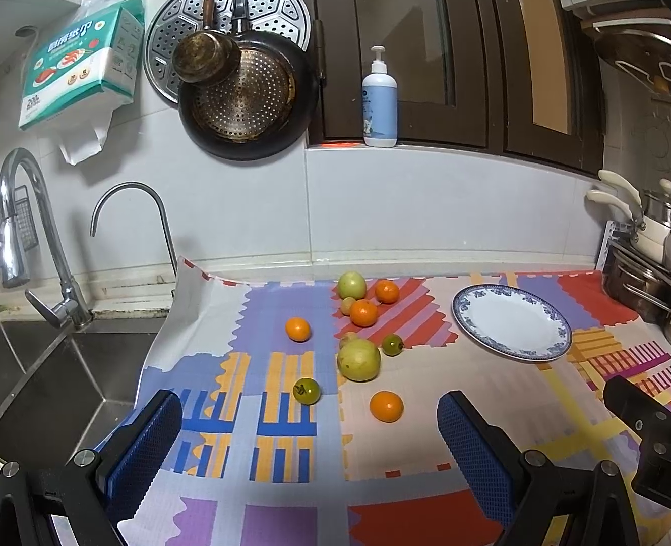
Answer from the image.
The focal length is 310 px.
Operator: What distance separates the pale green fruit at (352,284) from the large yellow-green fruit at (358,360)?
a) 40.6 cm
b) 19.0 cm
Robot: b
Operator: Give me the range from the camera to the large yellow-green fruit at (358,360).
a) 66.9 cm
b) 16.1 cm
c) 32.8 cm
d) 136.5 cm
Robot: c
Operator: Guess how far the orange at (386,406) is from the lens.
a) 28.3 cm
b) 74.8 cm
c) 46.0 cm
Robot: a
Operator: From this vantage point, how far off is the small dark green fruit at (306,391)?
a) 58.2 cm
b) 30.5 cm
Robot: b
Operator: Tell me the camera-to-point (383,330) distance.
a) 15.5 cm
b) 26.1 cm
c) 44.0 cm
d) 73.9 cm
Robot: c
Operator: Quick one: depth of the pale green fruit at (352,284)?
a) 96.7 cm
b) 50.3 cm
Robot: b
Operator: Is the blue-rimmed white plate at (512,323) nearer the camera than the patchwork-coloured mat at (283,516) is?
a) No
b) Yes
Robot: a
